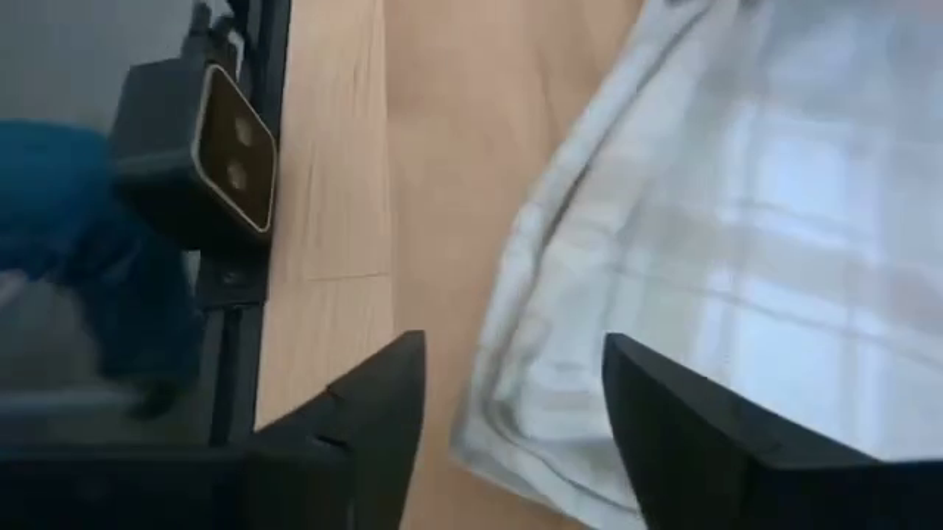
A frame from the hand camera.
What's the approach distance from the fingertips to the cloth at column 728, row 230 (meters)? Just the number.

0.067

In the end effector frame, what up/down move lines me up with the cloth at column 728, row 230 (meters)?

up 0.009

Camera view: the cloth at column 728, row 230 left or right of the gripper?

right

